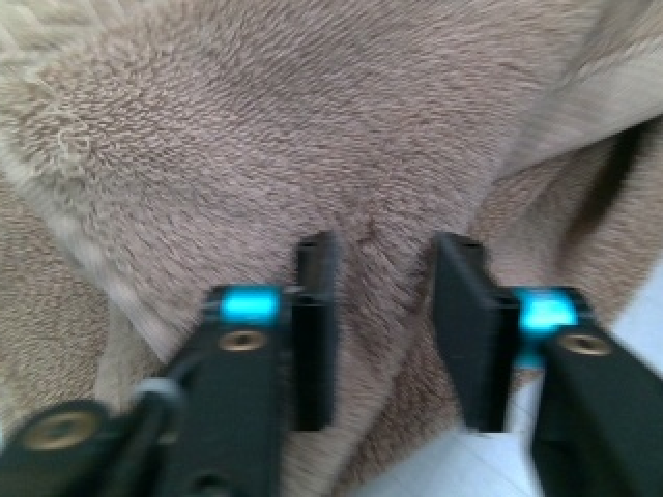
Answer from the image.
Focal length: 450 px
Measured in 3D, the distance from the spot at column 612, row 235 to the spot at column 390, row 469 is 9.9 cm.
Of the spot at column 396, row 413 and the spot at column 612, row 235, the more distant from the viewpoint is the spot at column 612, row 235.
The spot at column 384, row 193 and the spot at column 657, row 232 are 9.4 cm apart.
